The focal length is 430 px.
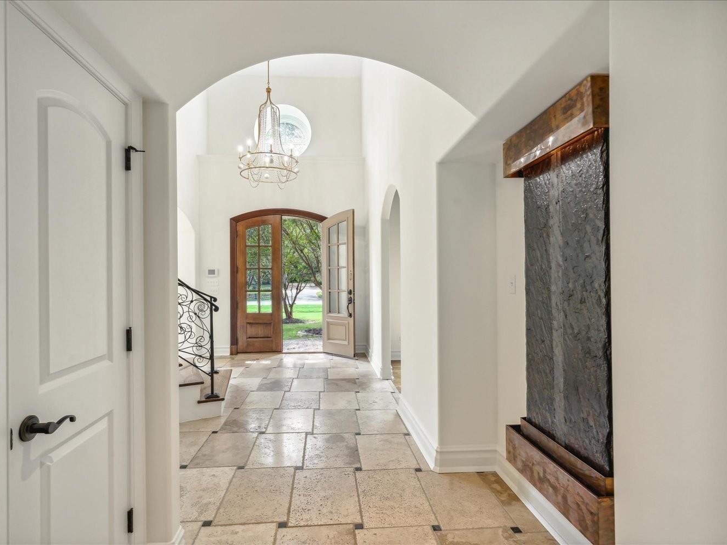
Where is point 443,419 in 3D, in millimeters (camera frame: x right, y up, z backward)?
(521, -961, -2862)

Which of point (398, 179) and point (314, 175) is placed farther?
point (314, 175)

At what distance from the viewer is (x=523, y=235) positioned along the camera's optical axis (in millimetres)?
2573

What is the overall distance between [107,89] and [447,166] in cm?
197

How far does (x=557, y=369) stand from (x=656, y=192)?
116 centimetres

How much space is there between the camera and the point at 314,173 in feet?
23.9

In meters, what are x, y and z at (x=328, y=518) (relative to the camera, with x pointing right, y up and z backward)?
(-0.19, -1.32, -2.32)

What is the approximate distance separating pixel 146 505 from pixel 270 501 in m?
0.78

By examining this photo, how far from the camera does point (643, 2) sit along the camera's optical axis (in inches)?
44.7

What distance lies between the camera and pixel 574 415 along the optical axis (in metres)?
1.88

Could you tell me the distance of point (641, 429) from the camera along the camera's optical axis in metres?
1.18

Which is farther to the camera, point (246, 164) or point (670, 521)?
point (246, 164)

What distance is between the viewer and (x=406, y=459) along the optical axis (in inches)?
121

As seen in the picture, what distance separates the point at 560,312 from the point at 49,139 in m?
2.10

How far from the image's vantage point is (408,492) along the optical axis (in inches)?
102

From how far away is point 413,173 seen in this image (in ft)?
11.9

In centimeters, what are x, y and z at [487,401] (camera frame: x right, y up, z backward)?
(82, -85, -290)

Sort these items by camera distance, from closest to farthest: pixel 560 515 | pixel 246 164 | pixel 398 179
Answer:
pixel 560 515 < pixel 398 179 < pixel 246 164

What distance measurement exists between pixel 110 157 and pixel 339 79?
270 inches

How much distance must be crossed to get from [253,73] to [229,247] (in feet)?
10.5

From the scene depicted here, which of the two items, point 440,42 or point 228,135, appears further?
point 228,135

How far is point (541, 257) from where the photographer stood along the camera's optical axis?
2.23 meters

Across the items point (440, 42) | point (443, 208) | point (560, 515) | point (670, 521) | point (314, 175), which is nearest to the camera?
point (670, 521)
